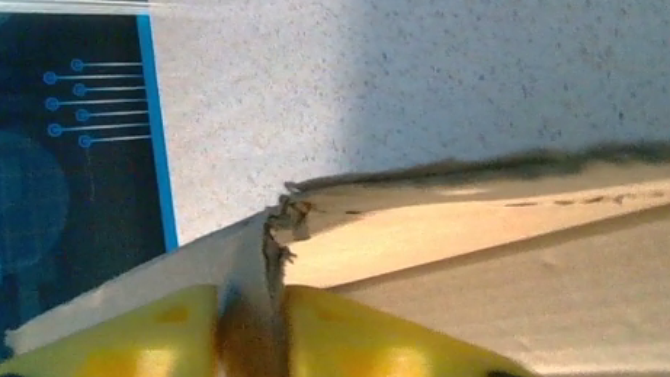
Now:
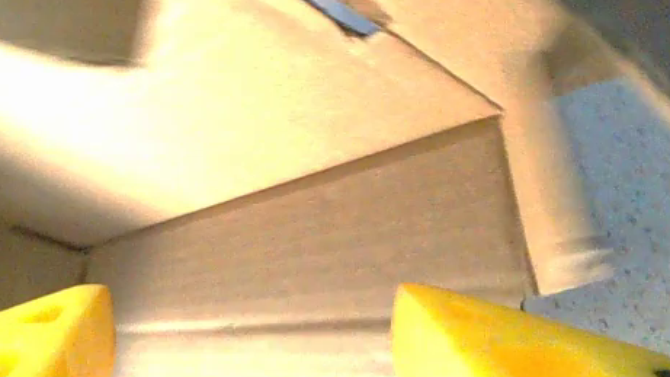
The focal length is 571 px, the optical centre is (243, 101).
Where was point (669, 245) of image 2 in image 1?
out of view
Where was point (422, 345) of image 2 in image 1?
on the gripper
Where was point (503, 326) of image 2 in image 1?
on the gripper
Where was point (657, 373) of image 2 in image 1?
on the gripper
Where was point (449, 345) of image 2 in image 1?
on the gripper
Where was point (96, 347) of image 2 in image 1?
on the gripper
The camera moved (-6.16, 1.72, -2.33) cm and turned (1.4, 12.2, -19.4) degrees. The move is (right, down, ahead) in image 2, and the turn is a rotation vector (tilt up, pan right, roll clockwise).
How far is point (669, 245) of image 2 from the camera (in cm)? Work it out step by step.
In image 1: out of view, so can't triangulate
Estimated depth ~ 26.1 cm
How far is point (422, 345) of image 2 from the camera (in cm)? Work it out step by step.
In image 1: it moves with the camera, so can't triangulate
Estimated depth ~ 8.0 cm
